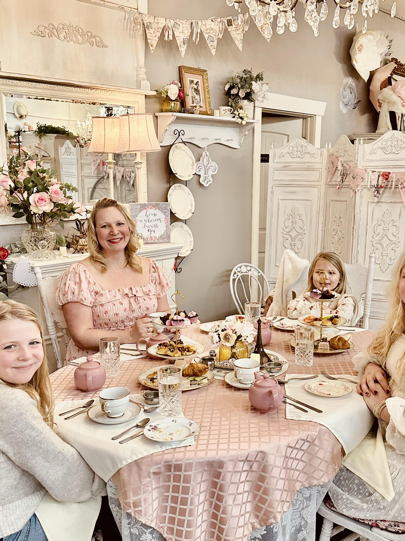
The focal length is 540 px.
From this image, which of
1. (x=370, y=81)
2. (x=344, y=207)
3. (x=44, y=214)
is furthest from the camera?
(x=370, y=81)

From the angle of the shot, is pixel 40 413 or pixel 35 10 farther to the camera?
pixel 35 10

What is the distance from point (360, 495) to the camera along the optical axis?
1.63 metres

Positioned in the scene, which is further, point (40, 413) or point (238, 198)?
point (238, 198)

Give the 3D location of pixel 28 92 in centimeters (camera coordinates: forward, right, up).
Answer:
(294, -93, 95)

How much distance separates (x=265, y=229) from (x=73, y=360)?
307 cm

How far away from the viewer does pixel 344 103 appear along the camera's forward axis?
17.5 feet

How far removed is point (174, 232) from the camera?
157 inches

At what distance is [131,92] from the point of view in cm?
344

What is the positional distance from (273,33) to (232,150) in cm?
103

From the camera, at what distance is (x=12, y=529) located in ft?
4.40

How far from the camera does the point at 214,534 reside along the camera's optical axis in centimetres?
141

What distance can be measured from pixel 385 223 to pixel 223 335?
2361 millimetres

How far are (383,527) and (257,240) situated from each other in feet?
10.6

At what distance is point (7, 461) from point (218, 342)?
3.11 ft

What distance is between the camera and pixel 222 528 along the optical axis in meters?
1.39

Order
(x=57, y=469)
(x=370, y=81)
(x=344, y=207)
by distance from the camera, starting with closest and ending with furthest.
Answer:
(x=57, y=469)
(x=344, y=207)
(x=370, y=81)

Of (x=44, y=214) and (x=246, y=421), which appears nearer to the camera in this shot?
(x=246, y=421)

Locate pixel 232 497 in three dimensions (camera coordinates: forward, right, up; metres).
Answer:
(1.38, 0.08, -0.59)

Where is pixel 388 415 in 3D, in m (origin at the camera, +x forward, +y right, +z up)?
(1.60, 0.56, -0.44)

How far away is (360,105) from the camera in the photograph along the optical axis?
18.3 feet

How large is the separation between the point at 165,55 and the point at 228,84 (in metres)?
0.58

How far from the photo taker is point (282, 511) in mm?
1422
